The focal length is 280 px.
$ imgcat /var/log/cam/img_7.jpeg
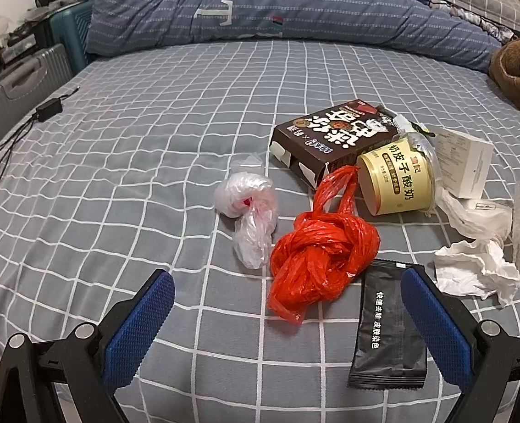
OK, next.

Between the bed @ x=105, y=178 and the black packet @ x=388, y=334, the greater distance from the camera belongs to the bed.
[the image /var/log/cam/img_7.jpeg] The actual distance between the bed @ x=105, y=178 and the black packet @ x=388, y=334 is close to 36.5 centimetres.
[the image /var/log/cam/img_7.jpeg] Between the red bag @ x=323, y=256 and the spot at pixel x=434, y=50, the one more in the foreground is the red bag @ x=323, y=256.
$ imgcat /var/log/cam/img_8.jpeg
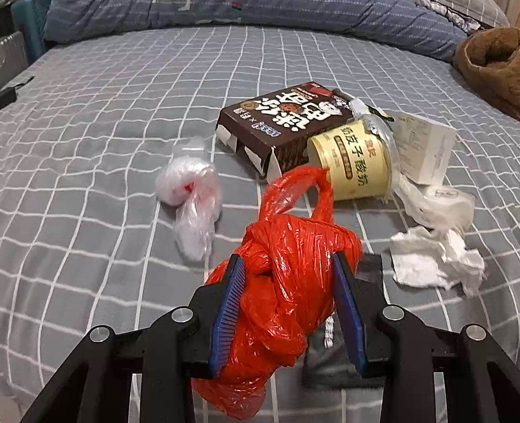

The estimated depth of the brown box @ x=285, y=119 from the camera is 28.3 centimetres.
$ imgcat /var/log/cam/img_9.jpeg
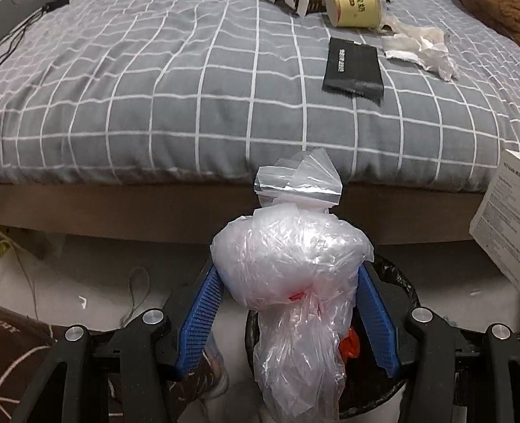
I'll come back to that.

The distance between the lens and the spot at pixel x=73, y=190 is 32.1 centimetres.
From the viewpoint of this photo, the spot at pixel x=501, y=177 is 13.0 centimetres away.
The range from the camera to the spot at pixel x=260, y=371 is 9.6 centimetres.
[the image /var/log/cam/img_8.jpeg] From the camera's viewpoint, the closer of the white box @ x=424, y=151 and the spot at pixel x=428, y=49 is the white box @ x=424, y=151.
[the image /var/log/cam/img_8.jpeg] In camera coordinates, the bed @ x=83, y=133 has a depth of 33.4 centimetres.
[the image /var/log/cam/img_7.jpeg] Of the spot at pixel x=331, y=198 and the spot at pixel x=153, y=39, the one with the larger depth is the spot at pixel x=153, y=39.
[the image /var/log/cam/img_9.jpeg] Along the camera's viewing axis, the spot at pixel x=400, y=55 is 27.0 centimetres out.
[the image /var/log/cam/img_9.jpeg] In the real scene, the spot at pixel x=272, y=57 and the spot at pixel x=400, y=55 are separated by 15.8 centimetres, point to point.
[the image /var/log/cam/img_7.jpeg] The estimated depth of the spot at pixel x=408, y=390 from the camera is 16.3 centimetres.
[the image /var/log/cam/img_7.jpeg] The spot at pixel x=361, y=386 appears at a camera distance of 17.1 centimetres.
